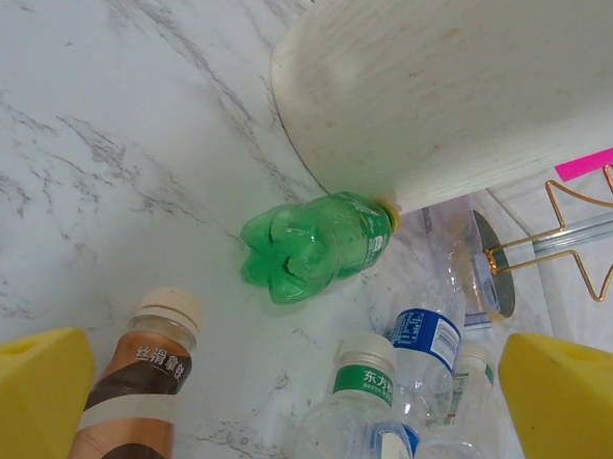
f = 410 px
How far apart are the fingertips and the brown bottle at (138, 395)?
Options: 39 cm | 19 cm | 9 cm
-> 9 cm
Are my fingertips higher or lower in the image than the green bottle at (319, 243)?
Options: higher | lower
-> lower
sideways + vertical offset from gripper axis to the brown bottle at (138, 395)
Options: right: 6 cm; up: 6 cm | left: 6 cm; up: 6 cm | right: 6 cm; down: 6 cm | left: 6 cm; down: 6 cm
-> left: 6 cm; down: 6 cm
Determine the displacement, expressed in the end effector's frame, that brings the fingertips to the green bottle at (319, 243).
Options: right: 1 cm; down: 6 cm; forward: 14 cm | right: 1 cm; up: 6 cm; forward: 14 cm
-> right: 1 cm; down: 6 cm; forward: 14 cm
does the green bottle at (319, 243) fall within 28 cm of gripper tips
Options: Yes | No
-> Yes
